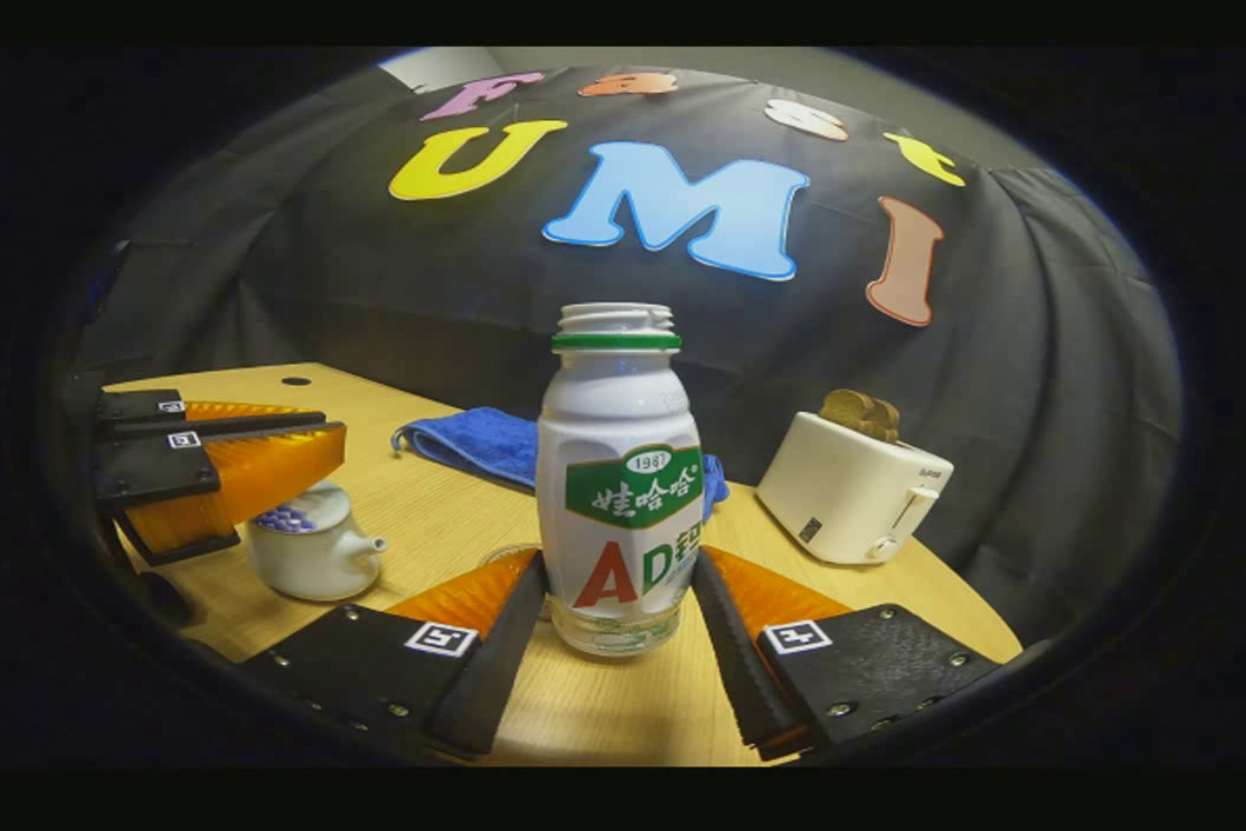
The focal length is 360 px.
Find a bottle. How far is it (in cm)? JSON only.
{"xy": [618, 432], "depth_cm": 10.0}
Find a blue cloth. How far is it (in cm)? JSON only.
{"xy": [477, 440], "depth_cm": 36.2}
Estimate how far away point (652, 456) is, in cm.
10.1
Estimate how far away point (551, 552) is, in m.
0.121
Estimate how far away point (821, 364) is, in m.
0.439
